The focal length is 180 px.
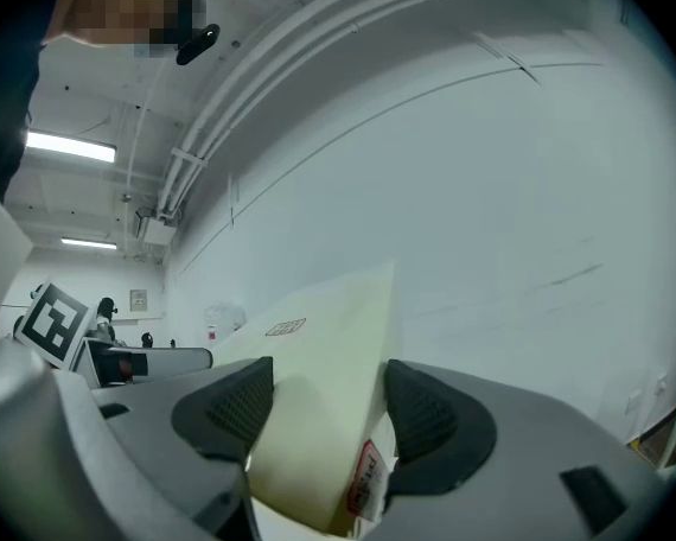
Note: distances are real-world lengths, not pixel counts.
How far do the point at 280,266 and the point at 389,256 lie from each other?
27.58 inches

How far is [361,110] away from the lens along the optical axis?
89.1 centimetres

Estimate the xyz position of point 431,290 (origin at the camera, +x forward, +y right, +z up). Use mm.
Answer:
(680, 374, -78)

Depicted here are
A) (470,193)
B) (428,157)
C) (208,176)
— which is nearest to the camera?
(470,193)

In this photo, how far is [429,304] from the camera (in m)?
0.677

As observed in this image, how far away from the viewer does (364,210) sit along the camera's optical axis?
33.49 inches

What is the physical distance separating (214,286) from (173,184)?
4.650ft

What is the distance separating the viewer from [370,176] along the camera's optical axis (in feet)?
2.762

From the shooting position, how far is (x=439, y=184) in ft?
2.212

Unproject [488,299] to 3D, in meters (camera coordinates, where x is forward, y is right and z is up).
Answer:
(0.564, 0.561, -0.108)

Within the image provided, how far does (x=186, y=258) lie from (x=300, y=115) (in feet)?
8.568

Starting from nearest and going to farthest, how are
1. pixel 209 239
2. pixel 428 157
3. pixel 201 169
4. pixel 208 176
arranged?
pixel 428 157
pixel 201 169
pixel 209 239
pixel 208 176

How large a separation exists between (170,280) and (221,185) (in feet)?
9.187

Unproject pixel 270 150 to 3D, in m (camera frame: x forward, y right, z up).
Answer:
(1.329, -0.572, 1.054)

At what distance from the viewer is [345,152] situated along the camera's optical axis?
92.9 cm

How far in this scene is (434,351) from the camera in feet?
2.123

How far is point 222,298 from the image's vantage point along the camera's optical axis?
5.117 feet

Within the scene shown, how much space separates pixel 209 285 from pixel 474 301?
228.3 centimetres

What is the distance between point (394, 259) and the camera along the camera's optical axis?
2.512ft

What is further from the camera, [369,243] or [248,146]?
[248,146]

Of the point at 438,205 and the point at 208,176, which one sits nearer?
the point at 438,205

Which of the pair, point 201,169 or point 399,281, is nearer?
point 399,281

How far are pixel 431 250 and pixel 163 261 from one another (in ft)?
18.423
